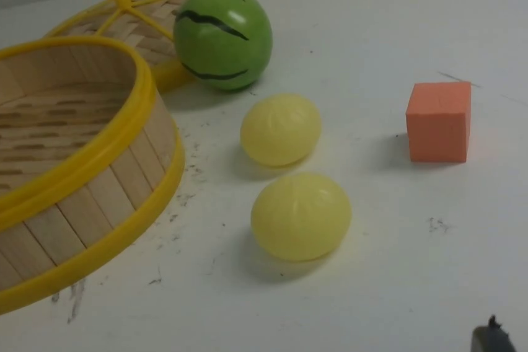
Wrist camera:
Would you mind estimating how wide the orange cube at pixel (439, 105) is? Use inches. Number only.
1.4
